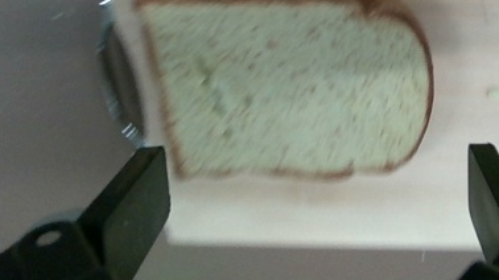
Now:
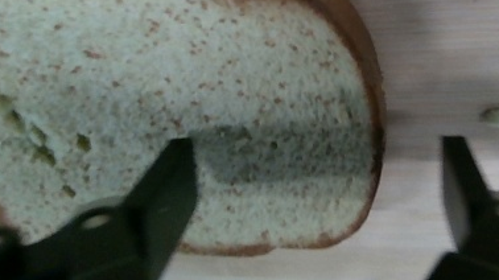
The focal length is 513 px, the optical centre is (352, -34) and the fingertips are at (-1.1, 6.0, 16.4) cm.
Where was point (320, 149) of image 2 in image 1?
[395, 108]
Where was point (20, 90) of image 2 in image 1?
[218, 66]
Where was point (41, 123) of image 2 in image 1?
[224, 88]
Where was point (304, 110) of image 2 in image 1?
[390, 83]
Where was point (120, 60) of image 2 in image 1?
[287, 50]
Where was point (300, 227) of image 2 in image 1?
[374, 158]
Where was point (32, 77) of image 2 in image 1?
[228, 58]
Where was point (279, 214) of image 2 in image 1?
[363, 149]
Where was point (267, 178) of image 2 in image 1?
[360, 126]
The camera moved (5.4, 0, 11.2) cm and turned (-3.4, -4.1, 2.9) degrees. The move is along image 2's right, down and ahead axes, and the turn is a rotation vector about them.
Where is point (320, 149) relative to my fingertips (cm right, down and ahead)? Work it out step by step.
Match in image 1: (395, 108)
Lens distortion: small
Corrected for the turn = (395, 108) rotated by (3.4, 4.1, -2.9) degrees = (438, 74)
Disparity in x = 438 − 320 = 118 px
Pixels from centre = 438 − 352 = 86 px
Depth = (focal length × move right − pixels from centre × move ahead) ÷ disparity = (513 × 5.4 − 86 × 11.2) ÷ 118 = (2770.2 − 963.2) ÷ 118 = 1807 ÷ 118 = 15.3 cm
Right of the camera = (x − centre x) × depth ÷ focal length = (320 − 352) × 15.3 ÷ 513 = -1.0 cm
Down from the camera = (y − centre y) × depth ÷ focal length = (149 − (-34)) × 15.3 ÷ 513 = 5.5 cm
Offset = (right, down, depth) − fingertips = (-1.0, 5.5, 15.3) − (-1.1, 6.0, 16.4) = (0.1, -0.5, -1.1) cm
Would closing now pinch that exact spot? yes
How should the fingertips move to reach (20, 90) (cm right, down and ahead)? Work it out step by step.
Match in image 1: (218, 66)
Lens distortion: small
Corrected for the turn = (218, 66) rotated by (3.4, 4.1, -2.9) degrees = (262, 39)
Disparity in x = 262 − 20 = 242 px
Pixels from centre = 262 − 352 = -90 px
Depth = (focal length × move right − pixels from centre × move ahead) ÷ disparity = (513 × 5.4 − (-90) × 11.2) ÷ 242 = (2770.2 − (-1008)) ÷ 242 = 3778.2 ÷ 242 = 15.6 cm
Right of the camera = (x − centre x) × depth ÷ focal length = (20 − 352) × 15.6 ÷ 513 = -10.1 cm
Down from the camera = (y − centre y) × depth ÷ focal length = (90 − (-34)) × 15.6 ÷ 513 = 3.8 cm
Offset = (right, down, depth) − fingertips = (-10.1, 3.8, 15.6) − (-1.1, 6.0, 16.4) = (-9.0, -2.2, -0.8) cm
Would closing now pinch that exact spot? no
